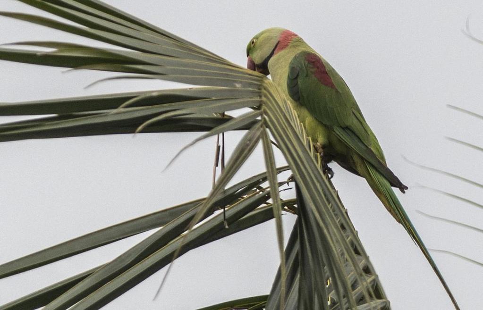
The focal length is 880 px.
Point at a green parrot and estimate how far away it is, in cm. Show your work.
Position in the image: (331, 117)
Edge pixels: (266, 29), (459, 308)
Size in pixels = √((459 - 266)² + (308 - 29)²) = 339 px
Real size ≈ 52.0 cm
Depth = focal length · real size / size in pixels = 880 · 52.0 / 339 = 135.0 cm
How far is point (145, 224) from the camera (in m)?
0.881
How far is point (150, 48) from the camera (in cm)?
81.1
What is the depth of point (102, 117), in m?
0.801
